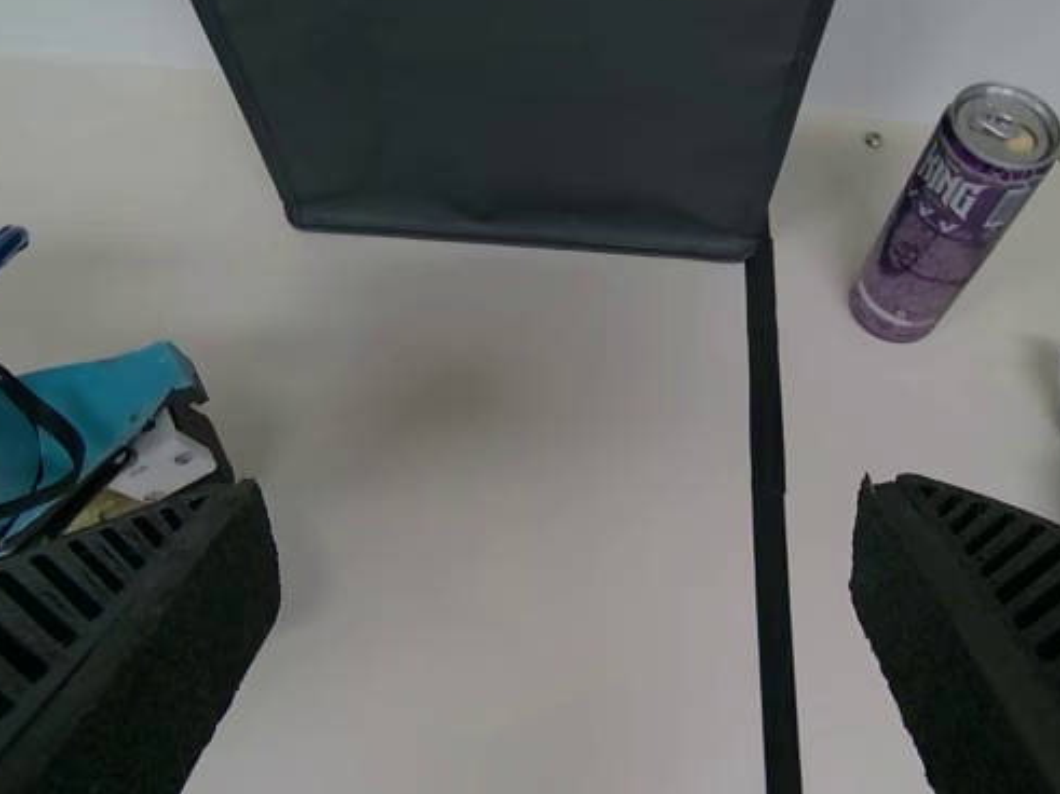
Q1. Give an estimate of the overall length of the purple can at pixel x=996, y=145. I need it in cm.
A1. about 15 centimetres

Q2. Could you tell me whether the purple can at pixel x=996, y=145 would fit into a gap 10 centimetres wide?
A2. yes

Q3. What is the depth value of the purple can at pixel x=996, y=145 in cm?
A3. about 40 centimetres

